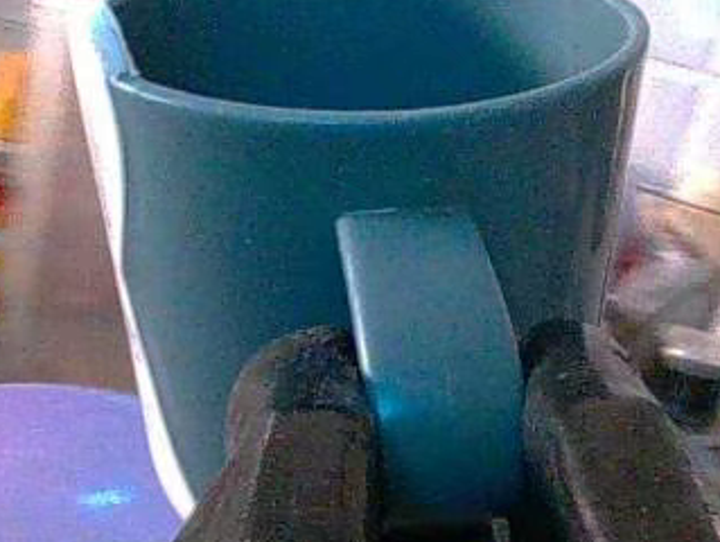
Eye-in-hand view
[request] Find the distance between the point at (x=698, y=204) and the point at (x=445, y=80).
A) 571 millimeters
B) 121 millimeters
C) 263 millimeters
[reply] A
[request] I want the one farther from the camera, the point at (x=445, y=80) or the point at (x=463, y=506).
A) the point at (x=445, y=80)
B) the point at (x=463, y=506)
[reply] A
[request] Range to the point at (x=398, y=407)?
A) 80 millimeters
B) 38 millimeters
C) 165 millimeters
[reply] A
